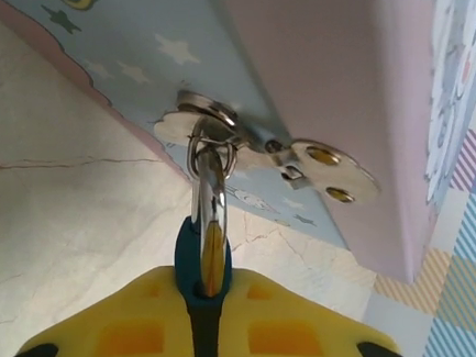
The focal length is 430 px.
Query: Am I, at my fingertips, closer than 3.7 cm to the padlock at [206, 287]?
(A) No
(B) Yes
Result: (B)
